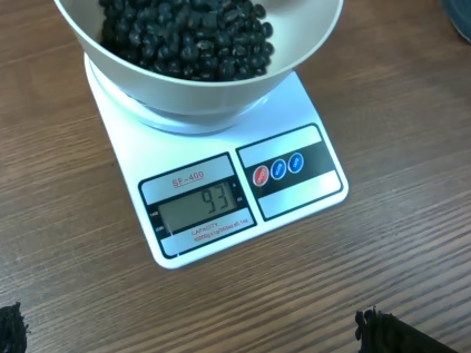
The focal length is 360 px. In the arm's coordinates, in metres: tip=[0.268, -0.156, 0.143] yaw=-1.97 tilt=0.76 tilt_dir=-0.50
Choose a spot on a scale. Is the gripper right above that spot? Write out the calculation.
Scale: pixel (301, 111)
Going straight down, the gripper lands at: (177, 320)
Gap right in the picture ≈ 0.087 m
Gap up in the picture ≈ 0.151 m
Picture right, in the arm's axes = (cos(yaw), sin(yaw)) = (cos(-1.97), sin(-1.97)) = (-0.389, -0.921)
Picture up, in the arm's axes = (-sin(yaw), cos(yaw)) = (0.921, -0.389)
Move = gap right · picture right + gap up · picture up = 0.087 · (-0.389, -0.921) + 0.151 · (0.921, -0.389) = (0.105, -0.139) m
Goal = tip + move = (0.268, -0.156) + (0.105, -0.139) = (0.373, -0.295) m
Distance to move = √(0.105² + (-0.139)²) = 0.174 m
Lined up (within 0.02 m)? 0.174 ≥ 0.02, so no
